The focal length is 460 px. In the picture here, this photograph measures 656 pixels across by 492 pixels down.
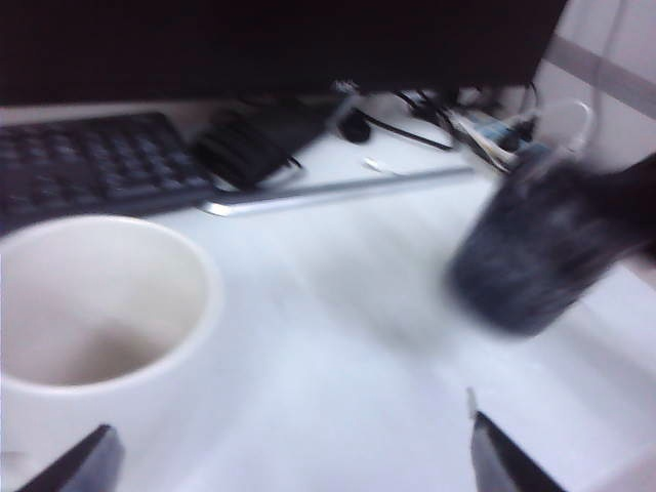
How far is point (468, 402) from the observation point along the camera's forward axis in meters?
0.309

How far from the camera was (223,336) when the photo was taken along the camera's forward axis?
30.8cm

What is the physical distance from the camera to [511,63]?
1.719 feet

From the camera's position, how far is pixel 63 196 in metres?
0.340

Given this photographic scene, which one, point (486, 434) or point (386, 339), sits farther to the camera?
point (386, 339)

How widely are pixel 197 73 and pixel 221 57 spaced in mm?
22

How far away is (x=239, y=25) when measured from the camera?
1.138ft

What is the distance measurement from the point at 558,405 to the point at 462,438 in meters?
0.083

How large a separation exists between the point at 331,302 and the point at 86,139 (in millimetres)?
252

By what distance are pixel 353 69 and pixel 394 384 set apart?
28.0 centimetres

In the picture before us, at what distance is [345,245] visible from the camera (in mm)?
405

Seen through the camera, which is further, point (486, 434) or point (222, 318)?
point (222, 318)

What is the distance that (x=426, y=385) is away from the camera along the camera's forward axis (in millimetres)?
313

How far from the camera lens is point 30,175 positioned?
0.350m

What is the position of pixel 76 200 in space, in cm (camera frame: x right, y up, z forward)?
(-18.9, 3.4, 33.9)

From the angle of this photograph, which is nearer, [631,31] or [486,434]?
[486,434]

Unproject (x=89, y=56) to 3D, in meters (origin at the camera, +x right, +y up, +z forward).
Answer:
(-0.165, 0.127, 0.312)
